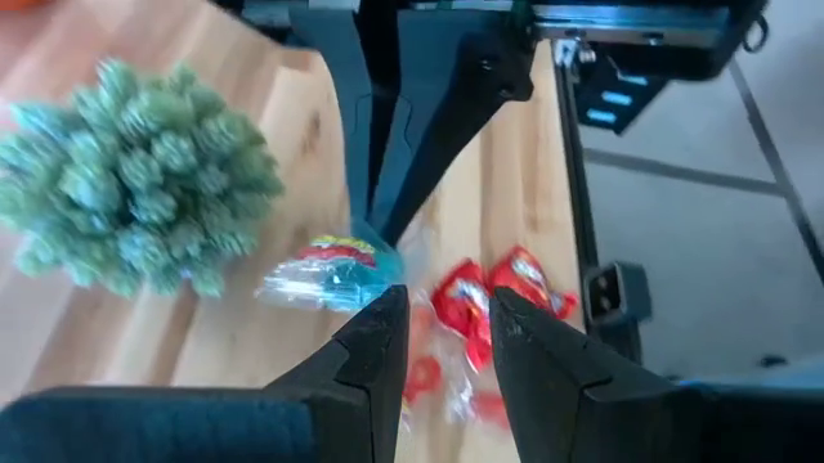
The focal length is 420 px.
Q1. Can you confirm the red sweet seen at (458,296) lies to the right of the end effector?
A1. Yes.

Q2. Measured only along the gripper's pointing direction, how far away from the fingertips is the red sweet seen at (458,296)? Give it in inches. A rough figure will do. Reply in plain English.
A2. Depth-wise, along the approach, the red sweet seen at (458,296) lies in front of the fingers by 8 in.

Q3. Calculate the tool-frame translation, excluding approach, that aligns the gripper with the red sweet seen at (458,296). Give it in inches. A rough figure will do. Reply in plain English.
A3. The in-plane displacement from the gripper axis to the red sweet seen at (458,296) amounts to 1 in right and 4 in down.

